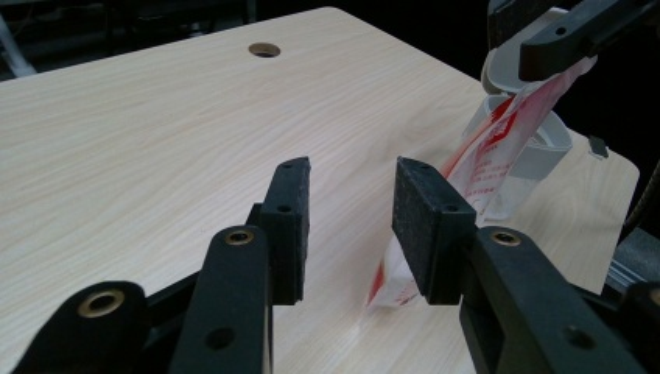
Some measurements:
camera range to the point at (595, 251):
0.350 meters
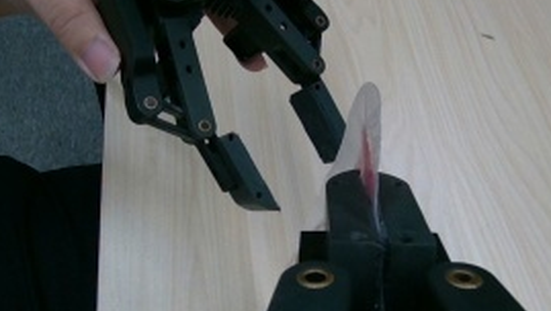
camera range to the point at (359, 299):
0.078 meters
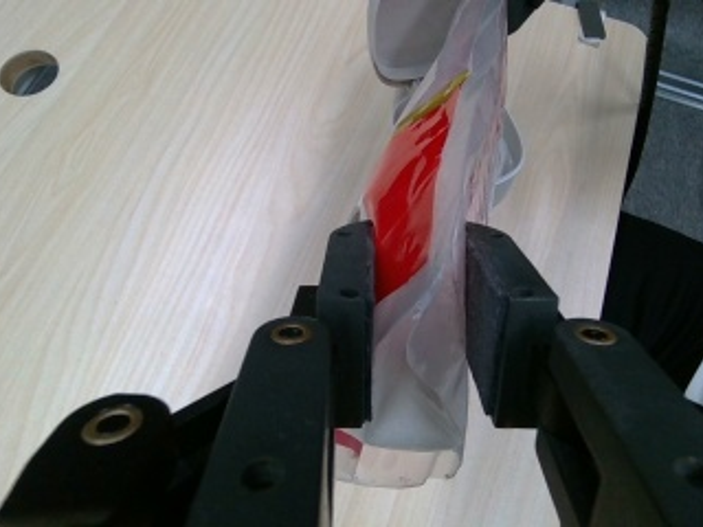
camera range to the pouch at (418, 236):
0.106 meters
